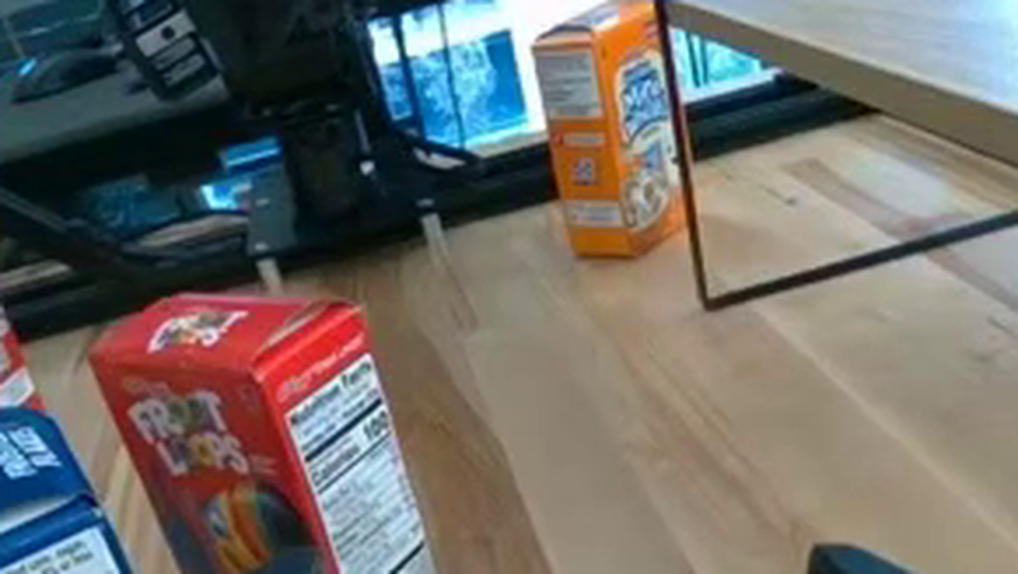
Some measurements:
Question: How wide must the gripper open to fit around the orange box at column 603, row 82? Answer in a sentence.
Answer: The width of the orange box at column 603, row 82 is 7.4 cm.

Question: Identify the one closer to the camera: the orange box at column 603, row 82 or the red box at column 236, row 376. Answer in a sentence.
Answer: Of the orange box at column 603, row 82 and the red box at column 236, row 376, the one in front from the camera's view is the red box.

